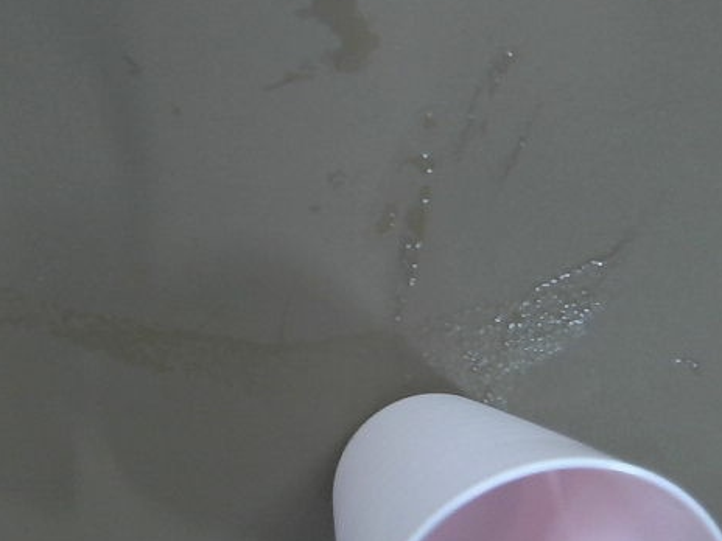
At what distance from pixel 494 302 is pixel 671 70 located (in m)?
0.09

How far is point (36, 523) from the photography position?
7.58 inches

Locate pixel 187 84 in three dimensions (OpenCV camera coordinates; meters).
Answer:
(-0.046, -0.049, 0.189)

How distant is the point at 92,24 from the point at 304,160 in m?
0.07

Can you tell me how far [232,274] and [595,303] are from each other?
108mm

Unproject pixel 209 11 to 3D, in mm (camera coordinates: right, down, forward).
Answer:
(-40, -68, 188)

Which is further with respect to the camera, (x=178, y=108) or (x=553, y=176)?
(x=553, y=176)

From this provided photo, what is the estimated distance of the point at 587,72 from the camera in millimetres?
212

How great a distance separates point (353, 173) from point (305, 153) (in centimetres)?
1.4

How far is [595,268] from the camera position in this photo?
0.719 feet

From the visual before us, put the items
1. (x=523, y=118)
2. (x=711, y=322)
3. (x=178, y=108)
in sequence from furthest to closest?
(x=711, y=322) → (x=523, y=118) → (x=178, y=108)

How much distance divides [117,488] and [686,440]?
0.566ft

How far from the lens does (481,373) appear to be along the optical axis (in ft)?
0.71

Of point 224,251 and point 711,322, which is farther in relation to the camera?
point 711,322

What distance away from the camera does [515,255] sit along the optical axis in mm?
214

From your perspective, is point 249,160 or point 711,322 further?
point 711,322

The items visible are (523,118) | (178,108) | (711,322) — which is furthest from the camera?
(711,322)

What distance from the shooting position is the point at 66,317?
0.19 metres

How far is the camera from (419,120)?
0.20 metres

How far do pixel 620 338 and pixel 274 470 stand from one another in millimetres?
110

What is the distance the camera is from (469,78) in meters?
0.20

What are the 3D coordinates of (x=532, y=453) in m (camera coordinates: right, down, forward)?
(0.036, 0.039, 0.156)

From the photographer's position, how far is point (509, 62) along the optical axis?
20.7cm
